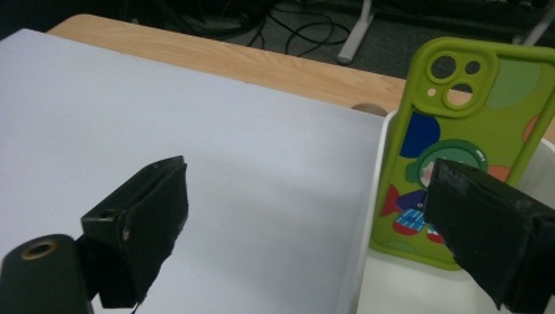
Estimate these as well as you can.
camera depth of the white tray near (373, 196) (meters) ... 0.147
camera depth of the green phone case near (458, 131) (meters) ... 0.167
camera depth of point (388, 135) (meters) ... 0.179
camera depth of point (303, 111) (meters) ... 0.319
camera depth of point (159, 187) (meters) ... 0.074
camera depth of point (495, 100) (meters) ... 0.156
